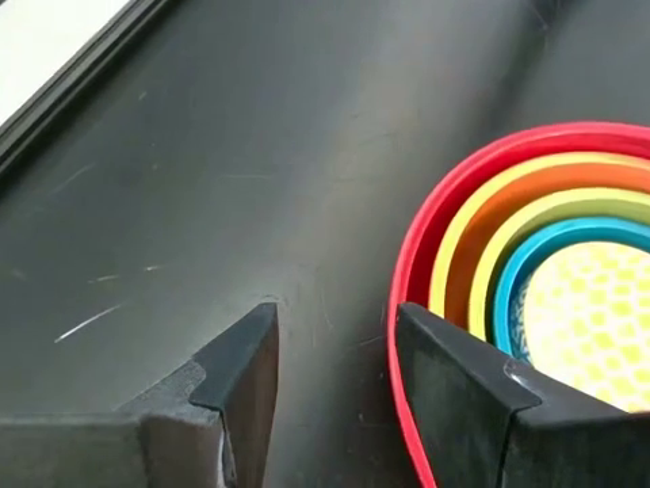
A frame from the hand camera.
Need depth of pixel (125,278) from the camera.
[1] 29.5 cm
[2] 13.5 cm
[1]
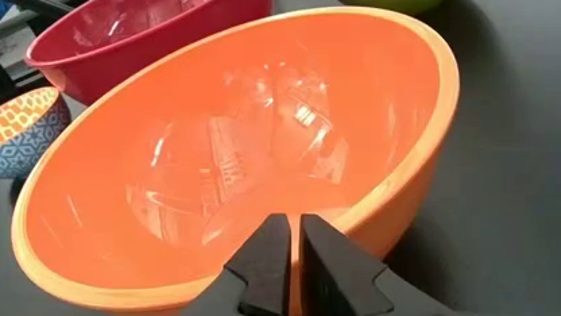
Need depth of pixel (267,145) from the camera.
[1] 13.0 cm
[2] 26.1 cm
[2]
